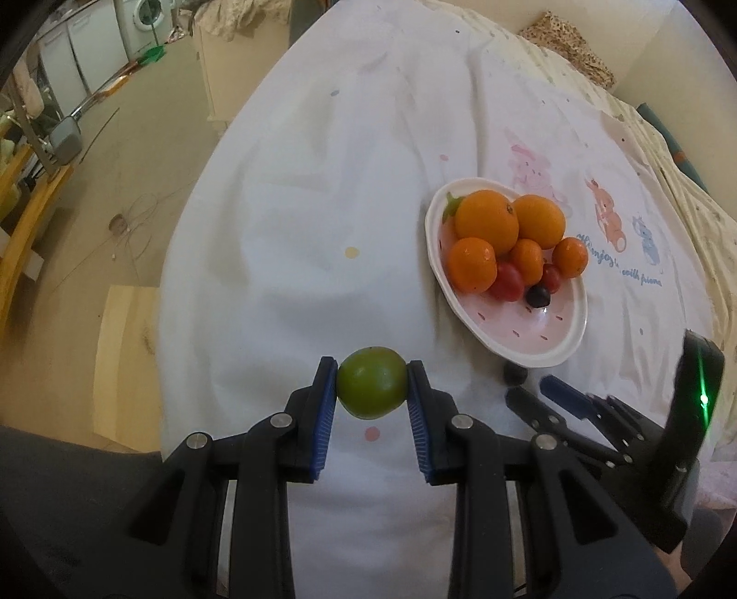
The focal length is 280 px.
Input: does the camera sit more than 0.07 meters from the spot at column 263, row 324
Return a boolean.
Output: True
